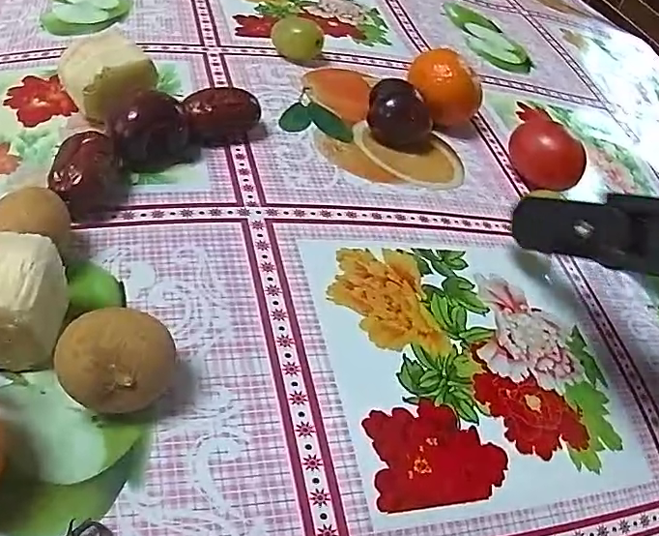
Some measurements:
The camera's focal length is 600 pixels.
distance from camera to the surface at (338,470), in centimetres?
~14.0 centimetres.
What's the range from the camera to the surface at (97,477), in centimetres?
~12.3 centimetres.
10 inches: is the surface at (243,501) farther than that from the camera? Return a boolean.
False
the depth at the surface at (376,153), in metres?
~0.242 metres.
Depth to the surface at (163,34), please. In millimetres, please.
~278 millimetres.
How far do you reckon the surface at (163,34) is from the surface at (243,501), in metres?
~0.237 metres.
